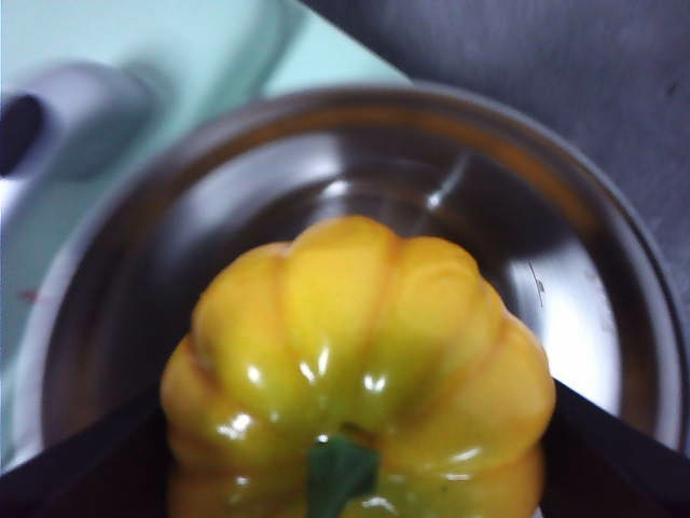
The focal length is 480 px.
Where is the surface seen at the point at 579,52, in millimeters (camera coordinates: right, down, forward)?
(113, -103, 245)

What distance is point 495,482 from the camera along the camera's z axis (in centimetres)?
7.8

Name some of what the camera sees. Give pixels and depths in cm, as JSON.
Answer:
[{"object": "pumpkin", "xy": [356, 378], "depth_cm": 8.0}]

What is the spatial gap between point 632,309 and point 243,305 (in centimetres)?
13.5

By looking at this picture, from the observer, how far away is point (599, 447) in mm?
79

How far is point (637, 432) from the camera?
8.3cm

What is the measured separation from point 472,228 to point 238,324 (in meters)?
0.125

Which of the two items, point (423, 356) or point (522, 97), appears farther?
point (522, 97)

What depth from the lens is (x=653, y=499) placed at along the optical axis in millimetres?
66

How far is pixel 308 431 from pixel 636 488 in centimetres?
4.8

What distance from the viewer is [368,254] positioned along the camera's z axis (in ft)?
0.301

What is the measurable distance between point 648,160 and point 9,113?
268 millimetres

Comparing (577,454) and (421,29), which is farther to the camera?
(421,29)

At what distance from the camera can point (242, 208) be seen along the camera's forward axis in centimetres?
16.5

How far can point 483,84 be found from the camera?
24.6 cm

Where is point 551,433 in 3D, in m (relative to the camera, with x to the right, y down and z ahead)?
(0.036, 0.032, 0.089)

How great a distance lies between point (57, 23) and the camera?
0.543 ft
